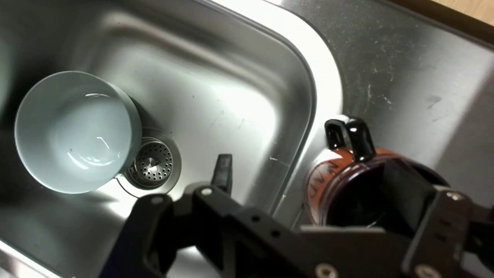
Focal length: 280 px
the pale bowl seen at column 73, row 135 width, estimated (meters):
0.18
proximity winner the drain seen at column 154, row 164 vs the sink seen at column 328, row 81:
sink
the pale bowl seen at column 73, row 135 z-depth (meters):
0.48
